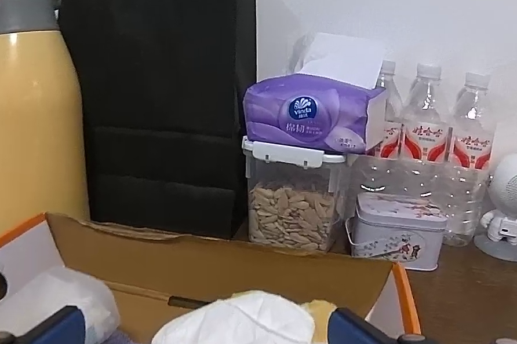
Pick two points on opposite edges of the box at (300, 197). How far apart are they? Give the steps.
Actual span ≈ 10.9 cm
Edges: (248, 190), (344, 203)
Apparent span = sqrt((344 - 248)^2 + (203 - 190)^2) = 97 px
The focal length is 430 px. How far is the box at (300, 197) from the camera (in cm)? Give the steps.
Depth = focal length * actual span / apparent span = 430 * 10.9 / 97 = 48.3 cm
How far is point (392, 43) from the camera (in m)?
0.492
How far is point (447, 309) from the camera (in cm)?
37.4
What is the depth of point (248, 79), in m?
0.491
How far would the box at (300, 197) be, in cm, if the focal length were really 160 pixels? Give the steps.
Depth = focal length * actual span / apparent span = 160 * 10.9 / 97 = 18.0 cm
